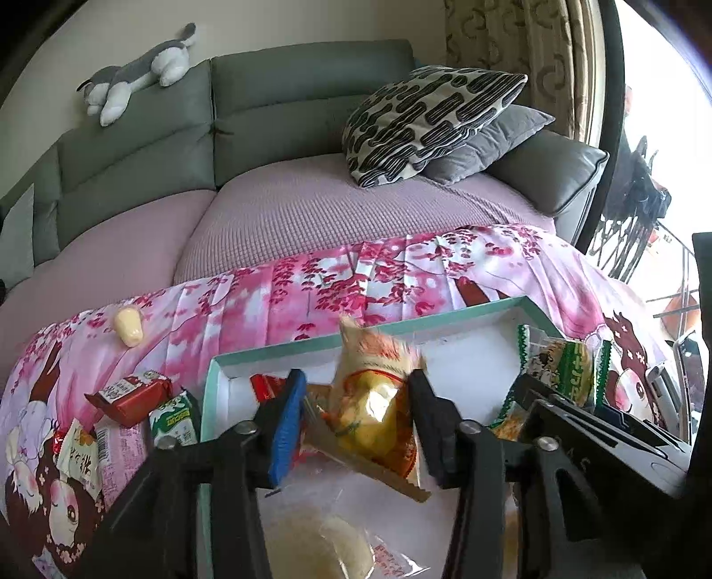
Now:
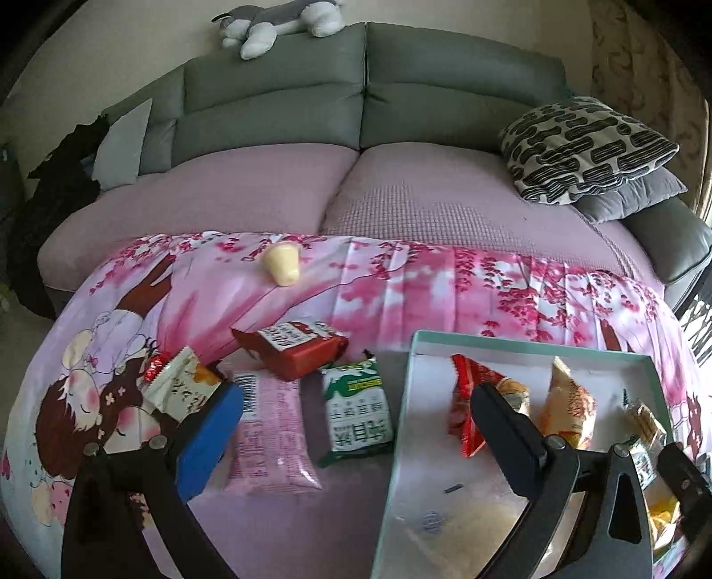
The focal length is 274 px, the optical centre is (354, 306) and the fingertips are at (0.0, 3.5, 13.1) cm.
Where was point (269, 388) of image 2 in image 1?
[115, 436]
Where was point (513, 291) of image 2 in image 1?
[336, 285]
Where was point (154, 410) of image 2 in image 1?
[67, 477]
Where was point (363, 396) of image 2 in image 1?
[177, 428]
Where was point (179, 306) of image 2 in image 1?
[67, 386]
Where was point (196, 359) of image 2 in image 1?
[81, 427]
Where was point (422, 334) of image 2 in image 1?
[221, 359]
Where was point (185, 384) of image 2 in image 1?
[76, 449]
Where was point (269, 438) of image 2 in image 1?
[118, 476]
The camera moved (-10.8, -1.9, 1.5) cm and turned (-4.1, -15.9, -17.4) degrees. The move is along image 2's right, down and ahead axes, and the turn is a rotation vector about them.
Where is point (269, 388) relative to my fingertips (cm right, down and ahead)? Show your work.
Same point in image 1: (115, 436)
Lens distortion: too large to triangulate
Depth by eye ≈ 17.7 cm
Right of the camera ≈ -5.9 cm
Down from the camera ≈ 5.6 cm
From the fingertips = (right, down, depth) − fingertips = (-5.9, 5.6, 17.7) − (0.0, 3.5, 13.1) = (-5.9, 2.1, 4.6) cm
Between the fingers? no
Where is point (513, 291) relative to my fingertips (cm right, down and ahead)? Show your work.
Same point in image 1: (336, 285)
Lens distortion: too large to triangulate
Depth by eye ≈ 27.2 cm
Right of the camera ≈ 17.9 cm
Down from the camera ≈ -1.7 cm
From the fingertips = (right, down, depth) − fingertips = (17.9, -1.7, 27.2) − (0.0, 3.5, 13.1) = (17.9, -5.2, 14.1) cm
Between the fingers? no
